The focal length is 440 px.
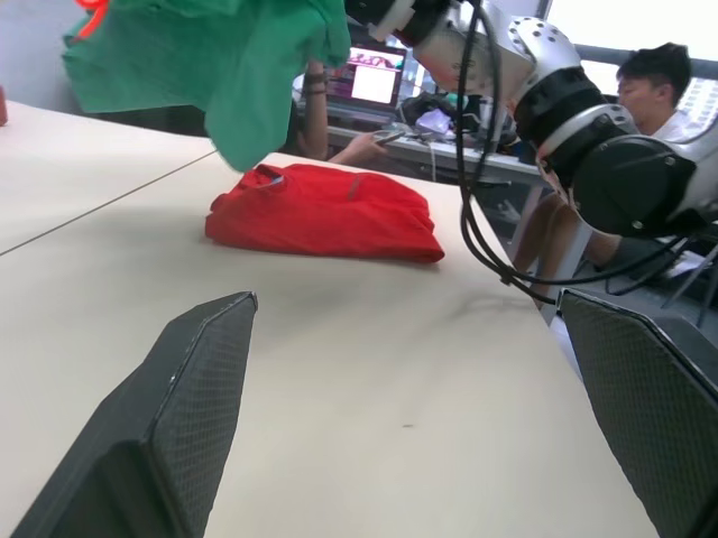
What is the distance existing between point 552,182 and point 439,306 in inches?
5.10

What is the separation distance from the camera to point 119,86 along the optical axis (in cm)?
32.7

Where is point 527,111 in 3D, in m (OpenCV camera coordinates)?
(0.134, -0.118, 0.331)

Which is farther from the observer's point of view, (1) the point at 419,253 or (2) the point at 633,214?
(1) the point at 419,253

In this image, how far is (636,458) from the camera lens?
7.2 centimetres

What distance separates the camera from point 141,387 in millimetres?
61

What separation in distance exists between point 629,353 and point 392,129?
1190 millimetres

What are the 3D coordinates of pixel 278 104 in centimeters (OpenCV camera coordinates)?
(-5.3, -11.6, 31.6)

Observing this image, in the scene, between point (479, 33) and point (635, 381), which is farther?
point (479, 33)

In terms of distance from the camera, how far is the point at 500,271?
14.44 inches

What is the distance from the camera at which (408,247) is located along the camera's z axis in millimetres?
396

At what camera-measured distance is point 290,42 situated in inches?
11.52

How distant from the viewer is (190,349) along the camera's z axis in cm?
6.7

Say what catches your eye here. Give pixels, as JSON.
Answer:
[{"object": "seated person", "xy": [652, 84]}]

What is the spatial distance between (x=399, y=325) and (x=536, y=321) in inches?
4.73

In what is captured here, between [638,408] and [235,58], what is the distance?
0.323 metres

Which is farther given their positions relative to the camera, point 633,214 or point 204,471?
point 633,214

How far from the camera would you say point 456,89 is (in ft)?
1.170
